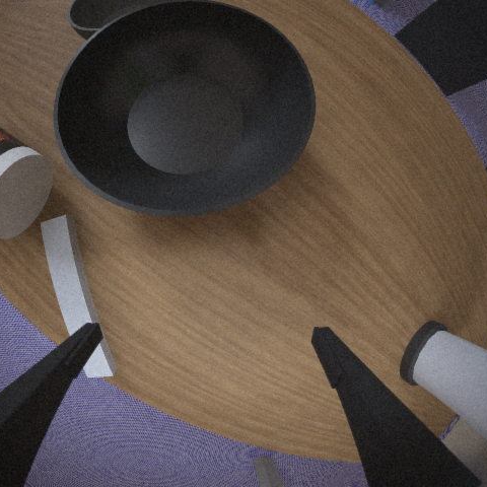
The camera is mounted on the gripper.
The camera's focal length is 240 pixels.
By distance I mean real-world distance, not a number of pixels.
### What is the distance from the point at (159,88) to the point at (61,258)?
15.3 cm

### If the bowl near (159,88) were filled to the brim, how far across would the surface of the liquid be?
15.2 cm

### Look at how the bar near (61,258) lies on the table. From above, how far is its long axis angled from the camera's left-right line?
79 deg

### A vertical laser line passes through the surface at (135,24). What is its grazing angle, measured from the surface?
9 deg

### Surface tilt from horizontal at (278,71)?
68 deg

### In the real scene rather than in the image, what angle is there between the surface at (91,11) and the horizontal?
65 deg

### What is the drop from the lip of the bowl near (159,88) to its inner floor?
5.6 cm

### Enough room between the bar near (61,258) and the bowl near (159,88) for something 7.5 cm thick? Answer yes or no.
no

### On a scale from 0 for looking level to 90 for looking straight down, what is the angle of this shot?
78 deg

